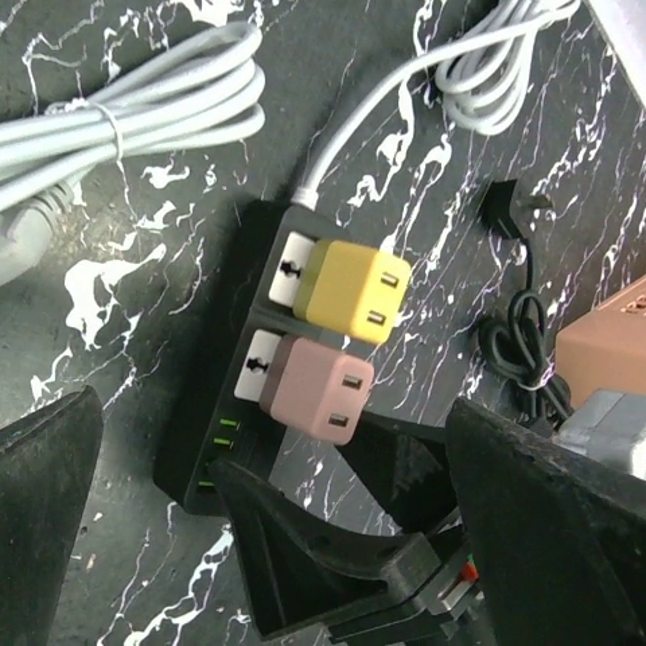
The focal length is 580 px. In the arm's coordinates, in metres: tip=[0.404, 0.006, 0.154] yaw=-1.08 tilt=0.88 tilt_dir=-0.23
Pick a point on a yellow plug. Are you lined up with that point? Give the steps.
Yellow plug: pixel (353, 281)
Spot straight below the gripper: (76, 305)
Offset right in the image ≈ 0.099 m
Offset up in the image ≈ 0.009 m
Image right, in the arm's axes = (cos(yaw), sin(yaw)) = (cos(-1.08), sin(-1.08)) = (0.471, -0.882)
Image up, in the arm's axes = (-sin(yaw), cos(yaw)) = (0.882, 0.471)
Move = offset right * image right + offset up * image up = 0.099 * (0.471, -0.882) + 0.009 * (0.882, 0.471) = (0.055, -0.083) m
Target = tip + move = (0.404, 0.006) + (0.055, -0.083) = (0.459, -0.077) m
Length of the move = sqrt(0.055^2 + (-0.083)^2) = 0.100 m
Lined up (within 0.02 m)? 0.100 >= 0.02, so no
